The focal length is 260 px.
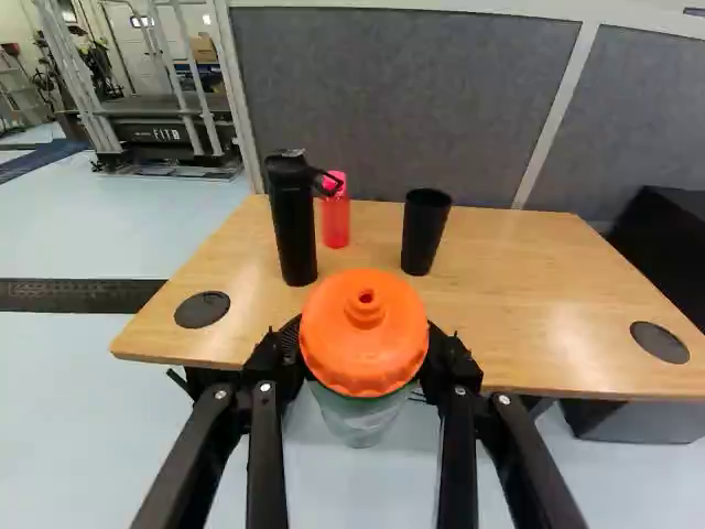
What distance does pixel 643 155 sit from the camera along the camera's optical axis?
2.391 feet

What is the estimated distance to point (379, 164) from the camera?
80.1 cm

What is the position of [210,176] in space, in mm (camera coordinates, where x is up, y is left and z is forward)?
(1021, 1575, 2720)

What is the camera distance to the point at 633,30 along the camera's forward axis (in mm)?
563

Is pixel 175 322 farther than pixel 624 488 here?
No

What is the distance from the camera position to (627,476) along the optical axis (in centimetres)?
82.3

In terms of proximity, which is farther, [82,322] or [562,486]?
[82,322]

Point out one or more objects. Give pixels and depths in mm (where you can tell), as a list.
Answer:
- red bottle [335, 219]: 611 mm
- open-mouthed black tumbler [424, 233]: 502 mm
- black flask [293, 226]: 454 mm
- green bottle [358, 424]

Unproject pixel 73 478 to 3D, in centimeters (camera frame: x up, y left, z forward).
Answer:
(-66.7, 94.2, 79.8)

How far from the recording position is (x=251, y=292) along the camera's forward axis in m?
0.516

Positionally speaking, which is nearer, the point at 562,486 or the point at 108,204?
the point at 562,486

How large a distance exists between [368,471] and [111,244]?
2.156 meters

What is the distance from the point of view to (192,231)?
1922 mm

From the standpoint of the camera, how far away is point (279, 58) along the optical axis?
0.648 meters

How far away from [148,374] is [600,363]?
58.33 inches

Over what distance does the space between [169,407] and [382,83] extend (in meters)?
1.318

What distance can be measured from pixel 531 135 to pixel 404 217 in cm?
51.7

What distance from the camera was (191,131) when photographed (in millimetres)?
2336
